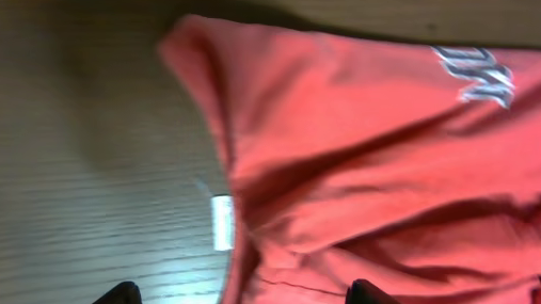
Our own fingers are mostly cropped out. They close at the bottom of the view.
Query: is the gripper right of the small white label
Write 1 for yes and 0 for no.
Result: 1
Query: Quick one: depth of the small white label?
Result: Around 7.8 inches.
